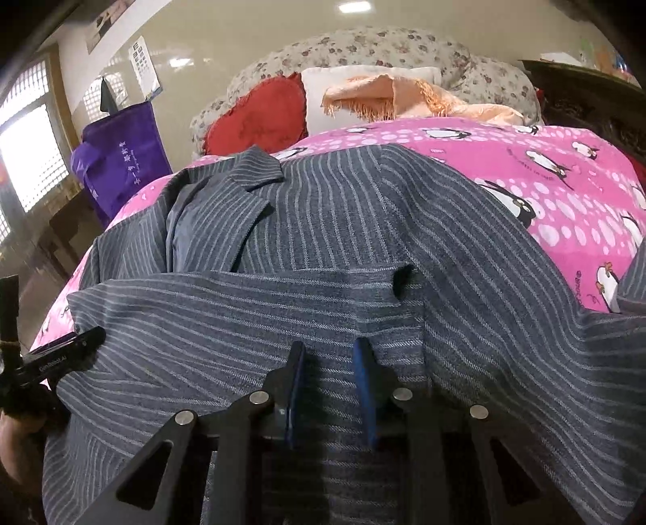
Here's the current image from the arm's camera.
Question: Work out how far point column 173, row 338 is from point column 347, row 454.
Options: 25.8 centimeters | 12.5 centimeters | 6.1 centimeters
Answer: 12.5 centimeters

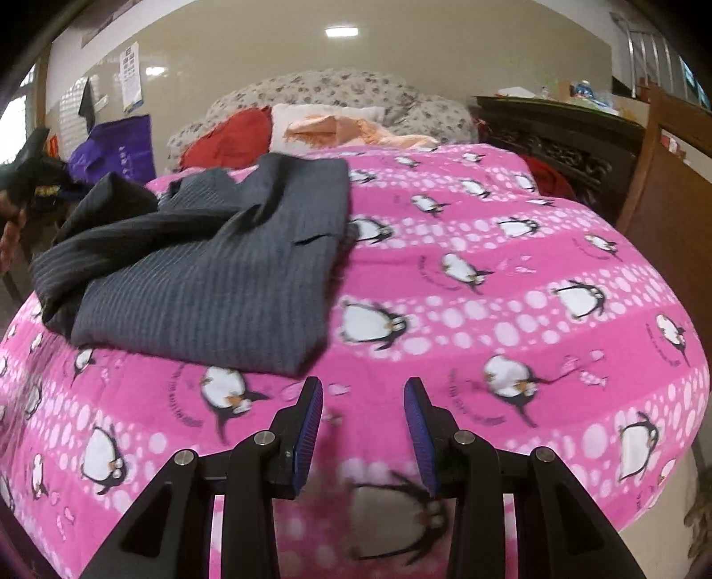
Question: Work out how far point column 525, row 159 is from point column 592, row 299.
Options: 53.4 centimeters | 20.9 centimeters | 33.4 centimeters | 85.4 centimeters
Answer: 53.4 centimeters

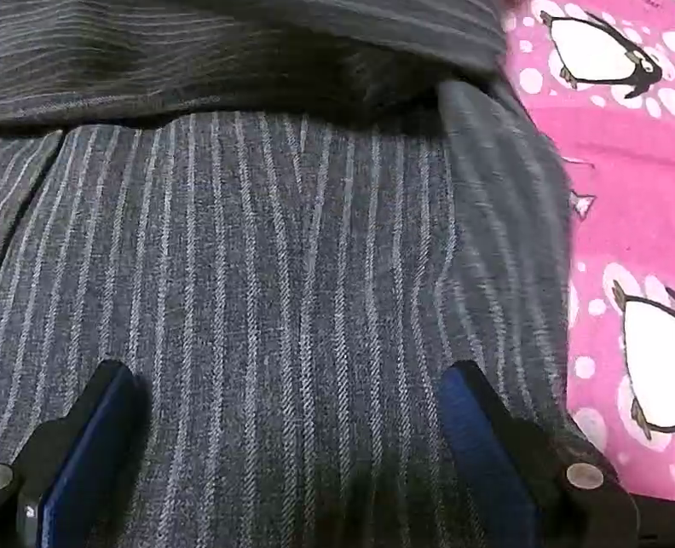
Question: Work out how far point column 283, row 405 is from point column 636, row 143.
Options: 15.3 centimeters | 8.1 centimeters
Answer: 15.3 centimeters

